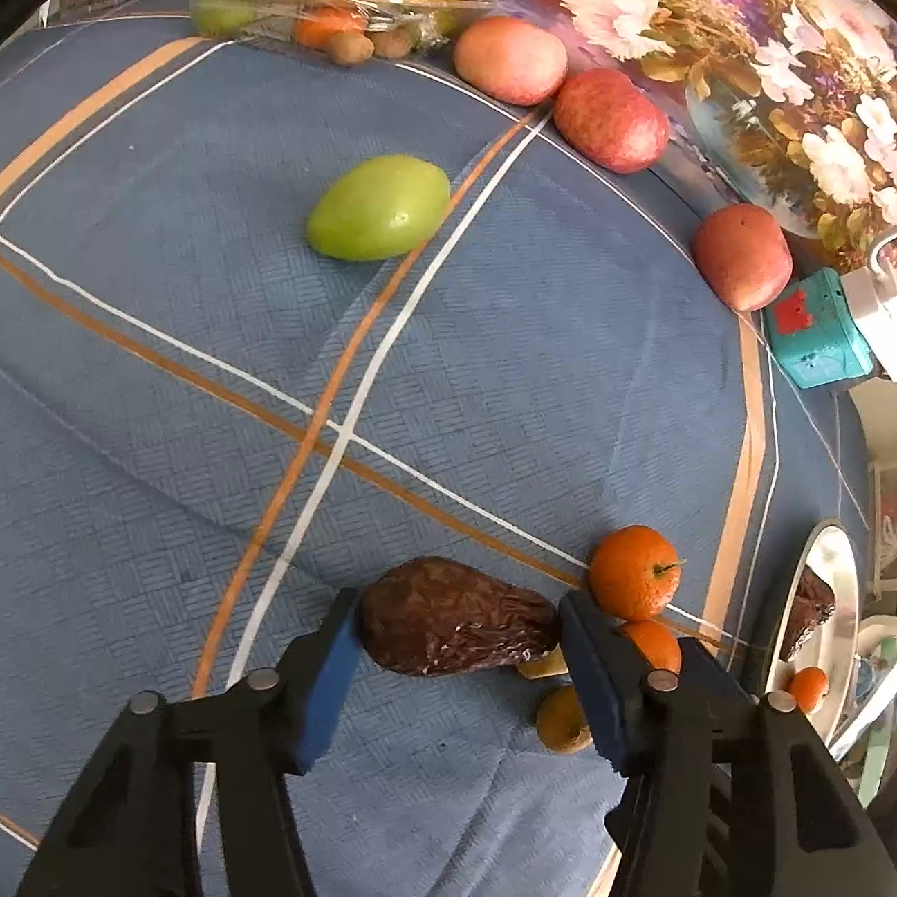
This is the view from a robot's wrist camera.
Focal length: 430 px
Q1. What's the range from the camera to the green fruit at <388, 202>, in meters? Leave out the unit.
A1. 0.109

Q2. Estimate the wrinkled brown date's real width, not how big it looks in the image. Use meters. Leave out the unit.
A2. 0.028

Q3. Using depth, how far is the green fruit at <388, 202> from the wrinkled brown date at <434, 617>, in meters? Leave out the unit.
A3. 0.121

